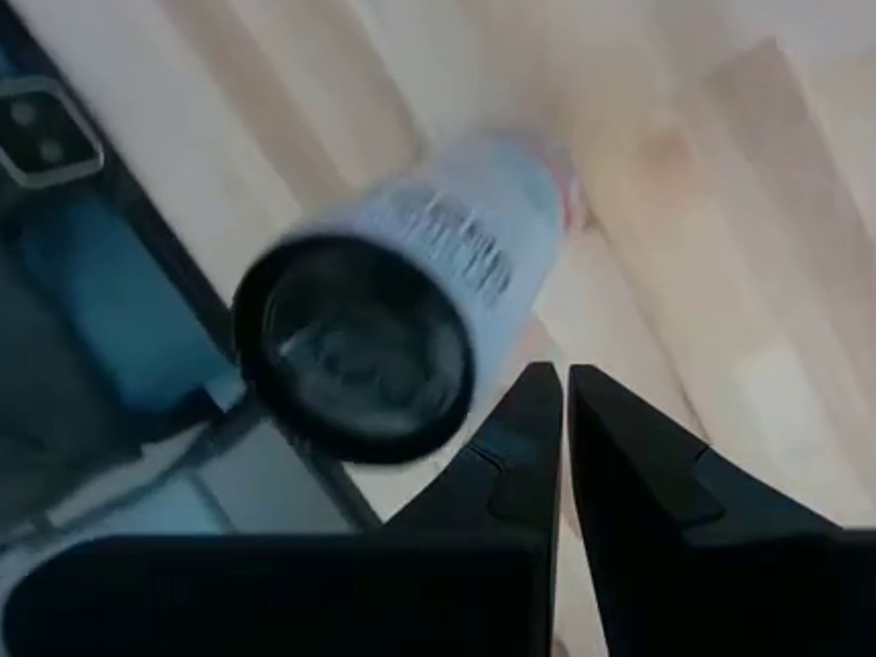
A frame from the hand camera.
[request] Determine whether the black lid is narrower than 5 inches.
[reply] Yep.
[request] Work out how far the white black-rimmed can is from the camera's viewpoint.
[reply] Roughly 5.3 inches.
